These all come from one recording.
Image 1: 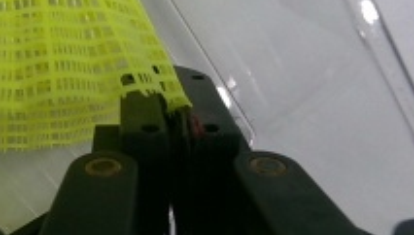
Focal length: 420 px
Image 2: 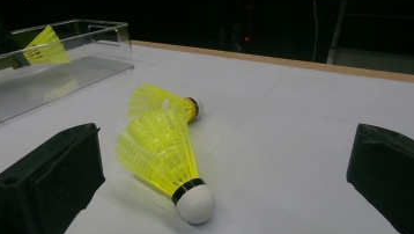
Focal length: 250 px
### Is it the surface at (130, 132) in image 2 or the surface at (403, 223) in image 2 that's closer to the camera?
the surface at (403, 223) in image 2

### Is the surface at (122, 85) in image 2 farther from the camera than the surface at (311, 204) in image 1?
yes

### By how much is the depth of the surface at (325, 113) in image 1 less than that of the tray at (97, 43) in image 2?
0.223m

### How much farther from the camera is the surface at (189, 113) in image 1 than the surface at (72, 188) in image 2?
0.026m

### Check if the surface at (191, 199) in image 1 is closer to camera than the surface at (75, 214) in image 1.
no

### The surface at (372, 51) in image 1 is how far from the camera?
around 0.157m

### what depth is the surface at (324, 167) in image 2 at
around 0.219m

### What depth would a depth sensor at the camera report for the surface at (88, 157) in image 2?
around 0.074m

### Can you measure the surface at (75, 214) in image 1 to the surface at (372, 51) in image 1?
around 0.126m

